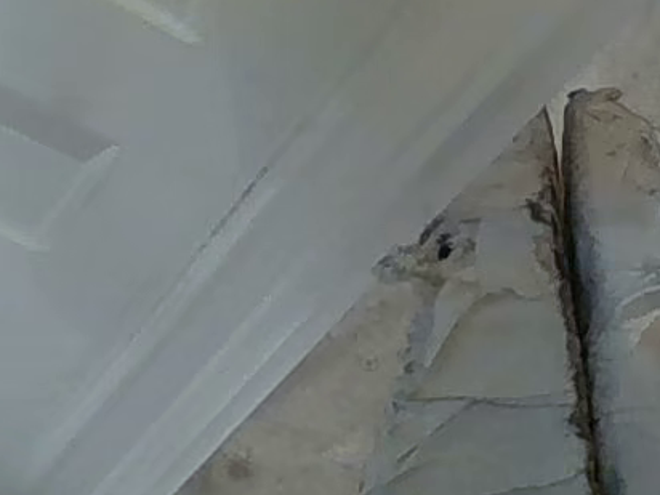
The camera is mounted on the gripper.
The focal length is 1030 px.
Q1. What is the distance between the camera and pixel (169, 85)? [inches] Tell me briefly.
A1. Pixel (169, 85) is at a depth of 8.4 inches.

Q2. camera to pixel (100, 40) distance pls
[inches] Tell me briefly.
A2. Pixel (100, 40) sits 8.2 inches from the camera.

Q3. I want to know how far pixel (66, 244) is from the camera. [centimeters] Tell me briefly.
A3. In camera coordinates, pixel (66, 244) has a depth of 24.1 centimeters.

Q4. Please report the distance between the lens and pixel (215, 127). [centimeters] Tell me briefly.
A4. The camera sees pixel (215, 127) at a depth of 21.9 centimeters.

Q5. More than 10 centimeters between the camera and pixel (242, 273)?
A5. Yes.

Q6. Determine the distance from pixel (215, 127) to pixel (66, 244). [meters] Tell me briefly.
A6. In the real scene, pixel (215, 127) and pixel (66, 244) are separated by 0.048 meters, point to point.

